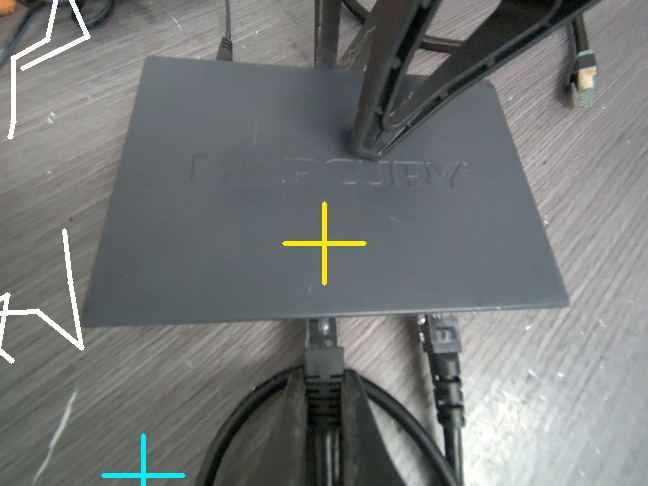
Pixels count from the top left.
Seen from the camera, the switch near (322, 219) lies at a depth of 4.0 in.
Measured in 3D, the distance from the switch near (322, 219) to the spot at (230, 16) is 5.7 in.
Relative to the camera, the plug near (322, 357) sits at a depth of 3.6 in.
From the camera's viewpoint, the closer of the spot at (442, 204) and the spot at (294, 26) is the spot at (442, 204).
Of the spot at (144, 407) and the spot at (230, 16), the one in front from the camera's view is the spot at (144, 407).
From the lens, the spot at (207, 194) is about 4.0 in away.
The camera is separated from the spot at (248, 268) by 3.6 in.
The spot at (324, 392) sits 3.5 in from the camera.
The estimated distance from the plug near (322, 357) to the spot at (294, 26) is 7.0 in.
